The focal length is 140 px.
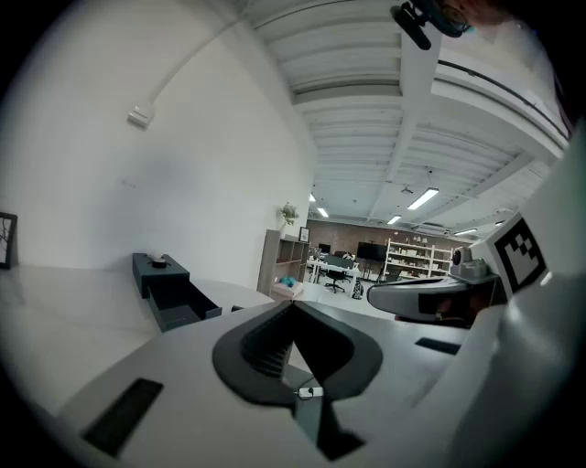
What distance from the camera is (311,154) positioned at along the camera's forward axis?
1.78 metres

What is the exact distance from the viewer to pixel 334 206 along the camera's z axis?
4.39 meters

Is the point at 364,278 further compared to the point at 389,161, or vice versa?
the point at 364,278

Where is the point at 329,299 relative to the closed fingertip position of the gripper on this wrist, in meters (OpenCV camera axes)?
(0.836, 1.414, 2.770)

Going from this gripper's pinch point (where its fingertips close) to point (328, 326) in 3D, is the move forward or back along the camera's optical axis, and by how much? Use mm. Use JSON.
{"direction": "back", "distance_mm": 47}

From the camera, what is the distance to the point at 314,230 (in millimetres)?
4924

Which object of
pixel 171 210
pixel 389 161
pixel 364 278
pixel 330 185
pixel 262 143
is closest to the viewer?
pixel 171 210

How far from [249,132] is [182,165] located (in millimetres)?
504

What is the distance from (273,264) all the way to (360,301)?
9.594 ft

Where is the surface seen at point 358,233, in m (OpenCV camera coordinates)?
(2.339, -0.024, 4.558)

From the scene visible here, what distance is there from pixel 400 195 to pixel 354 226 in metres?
2.07

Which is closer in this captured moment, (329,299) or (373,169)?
(373,169)

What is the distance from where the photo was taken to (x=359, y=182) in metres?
2.72

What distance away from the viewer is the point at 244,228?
34.56 inches

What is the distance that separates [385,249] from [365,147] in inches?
149.34

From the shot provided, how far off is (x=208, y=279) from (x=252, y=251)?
1.235 ft

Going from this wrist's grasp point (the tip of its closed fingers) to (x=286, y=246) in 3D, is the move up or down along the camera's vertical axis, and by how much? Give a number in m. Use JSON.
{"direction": "down", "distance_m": 0.065}

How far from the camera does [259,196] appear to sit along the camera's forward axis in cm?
96.8

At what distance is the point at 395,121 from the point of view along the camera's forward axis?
3.700ft

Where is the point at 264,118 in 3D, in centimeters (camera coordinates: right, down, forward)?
(-20.1, -85.6, 83.3)

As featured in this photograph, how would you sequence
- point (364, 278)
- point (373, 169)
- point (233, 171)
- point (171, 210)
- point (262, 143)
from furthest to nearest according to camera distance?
point (364, 278) > point (373, 169) > point (262, 143) > point (233, 171) > point (171, 210)

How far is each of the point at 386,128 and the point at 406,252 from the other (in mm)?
4443

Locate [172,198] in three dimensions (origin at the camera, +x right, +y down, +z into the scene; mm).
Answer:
(-489, -147, 458)

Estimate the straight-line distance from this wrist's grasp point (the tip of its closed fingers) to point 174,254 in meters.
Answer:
0.65

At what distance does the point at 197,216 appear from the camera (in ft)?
1.90

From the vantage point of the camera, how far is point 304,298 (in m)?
1.33
